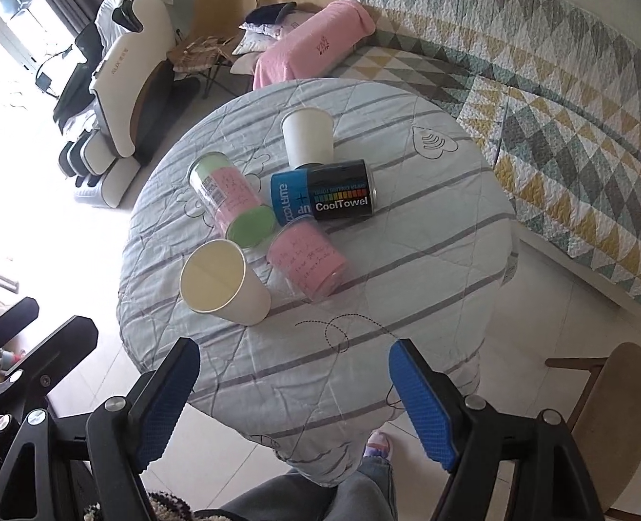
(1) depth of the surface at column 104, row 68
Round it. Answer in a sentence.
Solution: Seen from the camera, the surface at column 104, row 68 lies at a depth of 102 cm.
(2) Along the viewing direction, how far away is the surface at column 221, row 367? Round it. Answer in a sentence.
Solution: In this image, the depth of the surface at column 221, row 367 is roughly 31 cm.
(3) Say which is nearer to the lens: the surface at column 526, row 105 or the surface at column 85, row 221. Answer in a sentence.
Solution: Of the surface at column 85, row 221 and the surface at column 526, row 105, the one nearer the lens is the surface at column 526, row 105.
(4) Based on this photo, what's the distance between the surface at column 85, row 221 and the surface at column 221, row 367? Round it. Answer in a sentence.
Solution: distance from the surface at column 85, row 221 to the surface at column 221, row 367 is roughly 193 cm
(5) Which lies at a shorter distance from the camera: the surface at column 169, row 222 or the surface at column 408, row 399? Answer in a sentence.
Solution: Looking at the surface at column 169, row 222 and the surface at column 408, row 399, the camera sits closer to the surface at column 408, row 399.
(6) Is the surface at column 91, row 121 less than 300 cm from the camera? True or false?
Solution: True
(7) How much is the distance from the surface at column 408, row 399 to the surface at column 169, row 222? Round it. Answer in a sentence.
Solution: The distance of the surface at column 408, row 399 from the surface at column 169, row 222 is about 42 cm.
